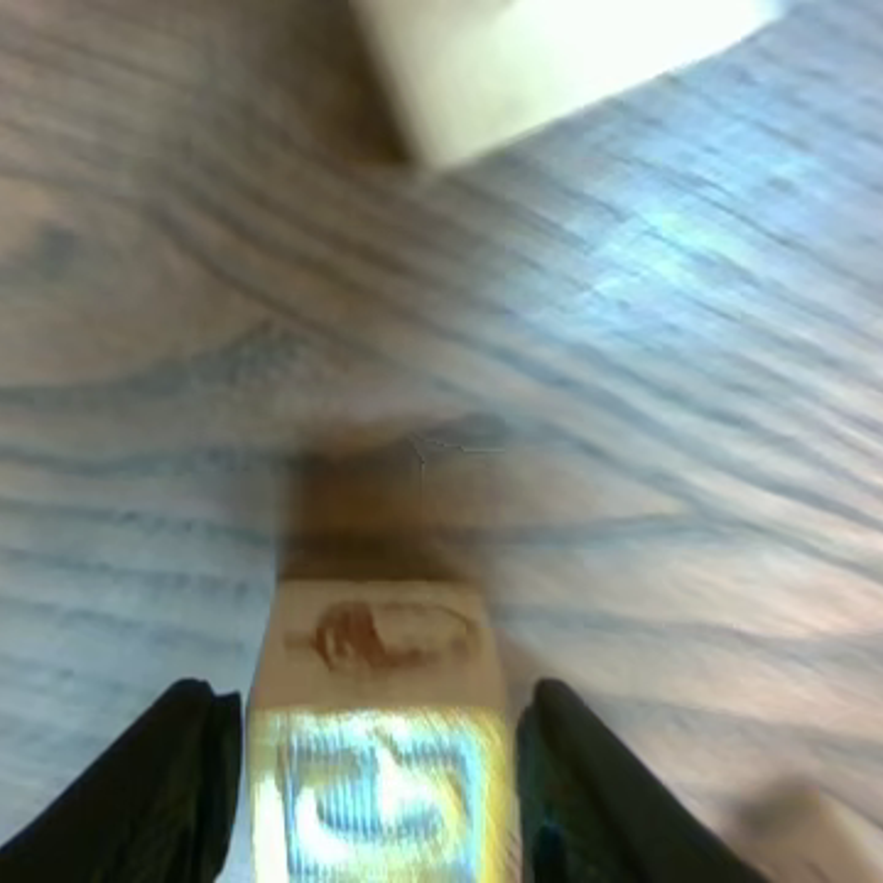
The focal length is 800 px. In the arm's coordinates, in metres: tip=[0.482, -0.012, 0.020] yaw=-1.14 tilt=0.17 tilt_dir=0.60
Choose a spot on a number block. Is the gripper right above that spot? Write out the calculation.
Number block: at (383, 805)
Where the gripper would land: (342, 725)
Error right in the image ≈ 0.005 m
Error up in the image ≈ -0.003 m
Image right, in the arm's axes = (cos(yaw), sin(yaw)) = (cos(-1.14), sin(-1.14)) = (0.418, -0.909)
Image up, in the arm's axes = (-sin(yaw), cos(yaw)) = (0.909, 0.418)
Move = error right × image right + error up × image up = 0.005 × (0.418, -0.909) + (-0.003) × (0.909, 0.418) = (-0.001, -0.006) m
Target = tip + move = (0.482, -0.012) + (-0.001, -0.006) = (0.481, -0.018) m
Length of the move = √((-0.001)² + (-0.006)²) = 0.006 m
Lined up (within 0.02 m)? 0.006 < 0.02, so yes
